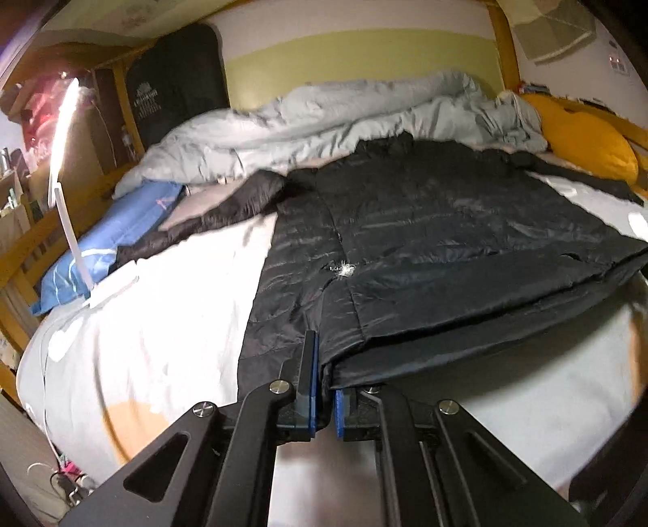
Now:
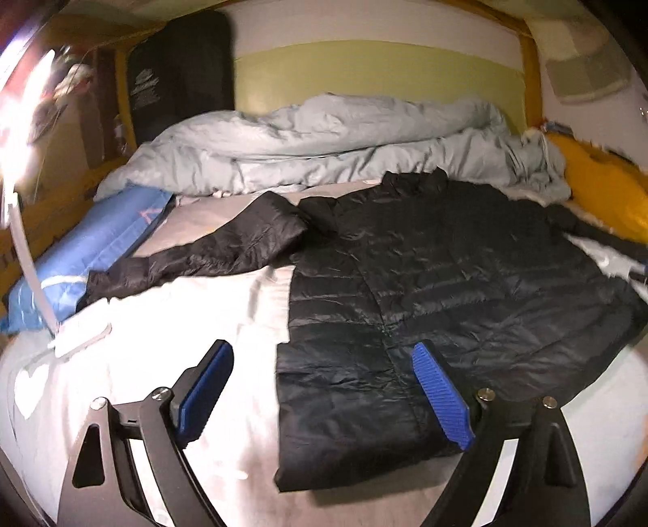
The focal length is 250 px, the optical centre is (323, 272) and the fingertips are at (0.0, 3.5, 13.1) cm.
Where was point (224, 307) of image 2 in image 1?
[226, 244]
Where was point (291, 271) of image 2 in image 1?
[276, 214]
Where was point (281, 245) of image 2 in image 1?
[269, 198]
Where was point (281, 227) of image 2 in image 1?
[267, 185]
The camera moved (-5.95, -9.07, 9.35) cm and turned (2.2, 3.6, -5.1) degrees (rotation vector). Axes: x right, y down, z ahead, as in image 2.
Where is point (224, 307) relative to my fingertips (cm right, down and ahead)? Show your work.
Match in image 1: (226, 244)
Lens distortion: too large to triangulate
Depth by eye ≈ 29.4 cm
Right of the camera ≈ -12.3 cm
Down from the camera ≈ 4.4 cm
From the fingertips = (right, down, depth) - fingertips = (-12.3, 4.4, 29.4) - (0.0, 3.5, 13.1) = (-12.3, 0.9, 16.3) cm
Between the fingers? no
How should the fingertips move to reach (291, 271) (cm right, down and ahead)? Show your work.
Match in image 1: (276, 214)
Lens distortion: small
Without the rotation = (276, 214) rotated by (-2.2, -3.6, 5.1) degrees = (265, 219)
Parallax in y = 219 - 271 = -52 px
Pixels from centre = 219 - 272 = -53 px
Depth = (focal length × move down - pixels from centre × move ahead) / parallax = (250 × (-9.07) - (-53) × 9.35) / (-52) = (-2267.5 - (-495.55)) / (-52) = -1771.95 / (-52) = 34.1 cm
Right of the camera = (x - centre x) × depth / focal length = (291 - 323) × 34.1 / 250 = -4.4 cm
Down from the camera = (y - centre y) × depth / focal length = (271 - 272) × 34.1 / 250 = -0.1 cm
From the fingertips = (right, down, depth) - fingertips = (-4.4, -0.1, 34.1) - (0.0, 3.5, 13.1) = (-4.4, -3.6, 21.0) cm
Between the fingers? no
